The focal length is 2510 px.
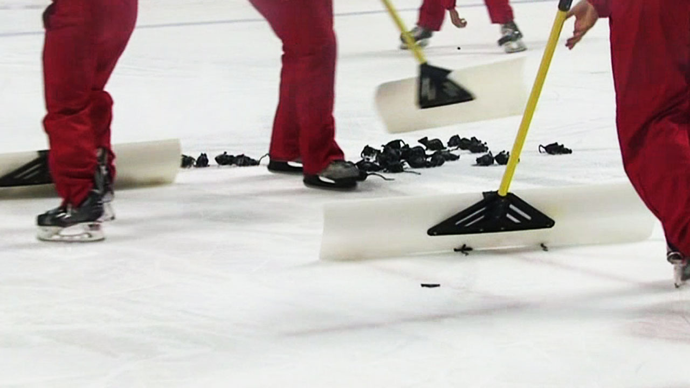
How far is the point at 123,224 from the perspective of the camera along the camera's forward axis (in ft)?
20.8

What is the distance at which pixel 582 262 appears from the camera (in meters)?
5.41

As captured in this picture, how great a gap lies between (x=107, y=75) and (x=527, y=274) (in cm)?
162

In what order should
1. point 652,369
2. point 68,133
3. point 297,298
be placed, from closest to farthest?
point 652,369 → point 297,298 → point 68,133

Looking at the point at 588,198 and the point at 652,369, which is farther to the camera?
the point at 588,198

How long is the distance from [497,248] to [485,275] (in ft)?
1.25

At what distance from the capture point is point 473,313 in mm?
4762

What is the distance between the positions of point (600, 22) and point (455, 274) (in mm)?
9127

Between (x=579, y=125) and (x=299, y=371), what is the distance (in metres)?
4.61

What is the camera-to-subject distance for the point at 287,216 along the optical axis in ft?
21.2

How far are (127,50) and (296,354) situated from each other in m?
7.81

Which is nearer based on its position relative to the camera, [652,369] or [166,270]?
[652,369]

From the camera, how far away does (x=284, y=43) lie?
7211mm

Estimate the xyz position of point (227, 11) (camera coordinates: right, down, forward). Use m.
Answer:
(-0.74, -1.16, 15.84)

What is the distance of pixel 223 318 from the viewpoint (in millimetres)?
4758

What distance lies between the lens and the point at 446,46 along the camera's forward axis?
40.8ft

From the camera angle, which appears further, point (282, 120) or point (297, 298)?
point (282, 120)

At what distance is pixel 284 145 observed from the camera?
7.48m

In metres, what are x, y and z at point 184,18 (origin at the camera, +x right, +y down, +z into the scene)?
(-0.97, -1.06, 15.03)

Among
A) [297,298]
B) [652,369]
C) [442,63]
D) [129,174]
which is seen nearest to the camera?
[652,369]

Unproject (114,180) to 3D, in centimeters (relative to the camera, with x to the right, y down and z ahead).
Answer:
(-64, -4, 697)

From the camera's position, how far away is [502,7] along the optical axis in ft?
39.1

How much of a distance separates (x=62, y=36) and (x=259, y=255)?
0.72 metres
